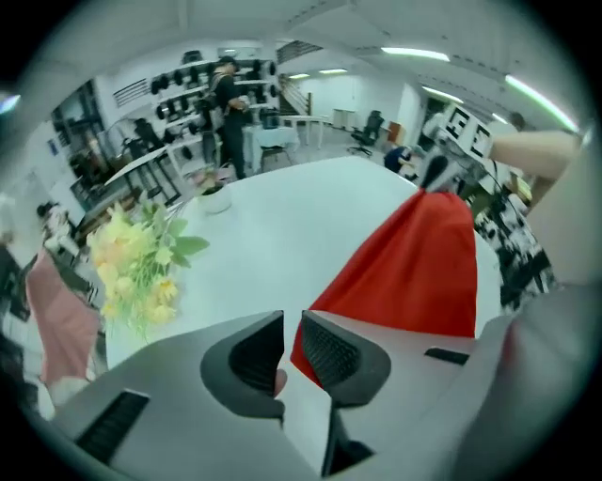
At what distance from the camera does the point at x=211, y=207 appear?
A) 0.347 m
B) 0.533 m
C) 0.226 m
C)
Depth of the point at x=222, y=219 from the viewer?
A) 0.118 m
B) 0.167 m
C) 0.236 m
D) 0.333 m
C)
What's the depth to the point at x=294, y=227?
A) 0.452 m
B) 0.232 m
B)
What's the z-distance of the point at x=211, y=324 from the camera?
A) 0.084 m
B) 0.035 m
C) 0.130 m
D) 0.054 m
C)
